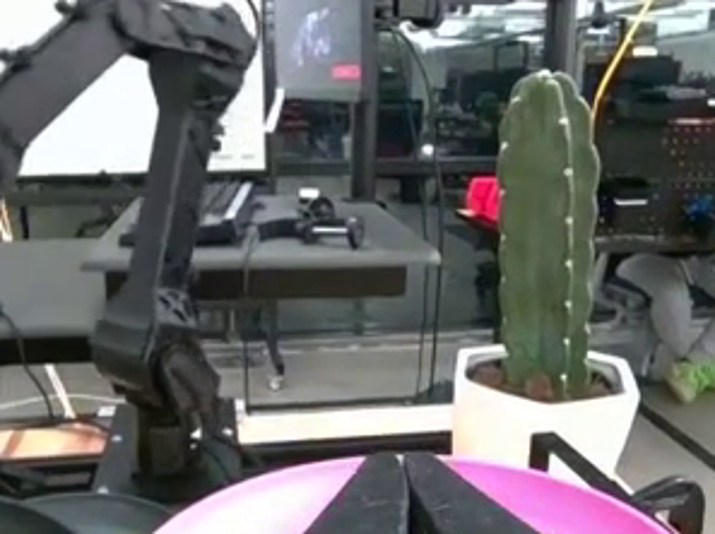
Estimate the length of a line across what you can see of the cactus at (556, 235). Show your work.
True size ≈ 6.0 cm
Endpoints: (501, 235), (591, 235)
Apparent size = 591 − 501 = 90 px
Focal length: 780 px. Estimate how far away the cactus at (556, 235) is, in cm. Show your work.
Distance from the camera = focal length × true size / apparent size = 780 × 6.0 / 90 = 52.0 cm
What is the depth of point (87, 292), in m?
1.122
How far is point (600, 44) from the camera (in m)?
3.491
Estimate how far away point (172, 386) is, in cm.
65.2
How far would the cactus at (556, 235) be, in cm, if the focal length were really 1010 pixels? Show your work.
Distance from the camera = focal length × true size / apparent size = 1010 × 6.0 / 90 = 67.3 cm
